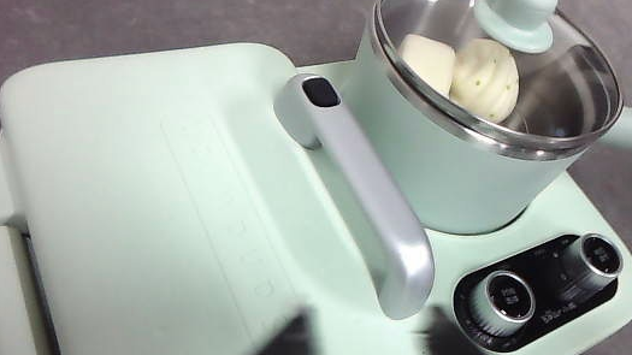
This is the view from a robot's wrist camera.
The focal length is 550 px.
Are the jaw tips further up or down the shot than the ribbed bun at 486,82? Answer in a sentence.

In the shot, the jaw tips appear further down.

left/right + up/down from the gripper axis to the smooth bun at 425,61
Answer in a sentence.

The alignment correction needed for the smooth bun at 425,61 in the gripper's own frame is 3.3 cm right and 3.0 cm up.

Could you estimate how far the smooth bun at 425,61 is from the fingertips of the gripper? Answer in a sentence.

The gap between the jaw tips and the smooth bun at 425,61 is about 22.4 cm.

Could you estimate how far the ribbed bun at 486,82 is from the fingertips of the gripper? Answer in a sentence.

The gap between the jaw tips and the ribbed bun at 486,82 is about 24.0 cm.

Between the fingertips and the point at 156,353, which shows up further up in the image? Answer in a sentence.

The fingertips are further up in the image.

